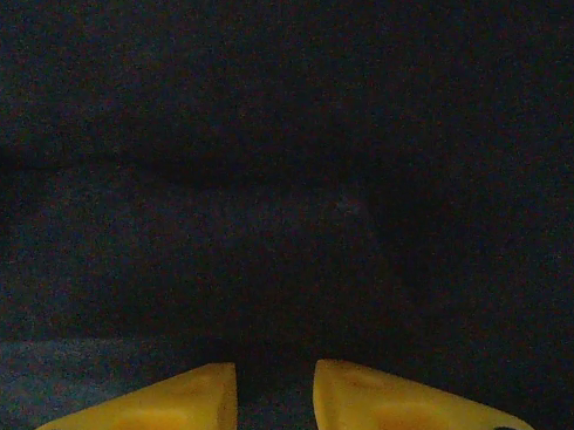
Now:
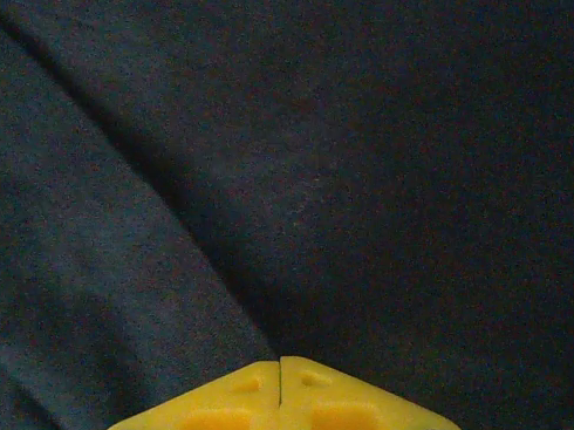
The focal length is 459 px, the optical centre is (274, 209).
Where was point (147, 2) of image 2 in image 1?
out of view
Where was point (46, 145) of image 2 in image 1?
out of view
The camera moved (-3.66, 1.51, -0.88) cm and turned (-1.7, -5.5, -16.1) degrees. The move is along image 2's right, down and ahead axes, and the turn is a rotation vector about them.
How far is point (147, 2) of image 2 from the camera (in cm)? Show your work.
Match in image 1: out of view, so can't triangulate
Depth by eye: about 11.4 cm
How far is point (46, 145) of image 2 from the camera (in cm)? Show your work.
Match in image 1: out of view, so can't triangulate
Depth by eye: about 13.4 cm
